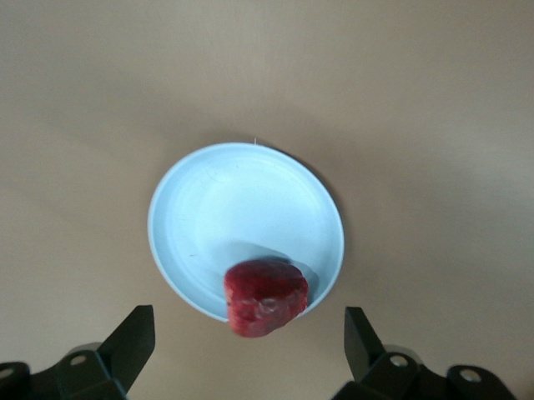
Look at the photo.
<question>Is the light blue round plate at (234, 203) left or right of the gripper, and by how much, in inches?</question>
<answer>1.0 in left</answer>
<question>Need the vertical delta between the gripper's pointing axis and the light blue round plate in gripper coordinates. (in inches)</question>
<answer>1.9 in up</answer>
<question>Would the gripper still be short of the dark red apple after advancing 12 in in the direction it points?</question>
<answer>no</answer>
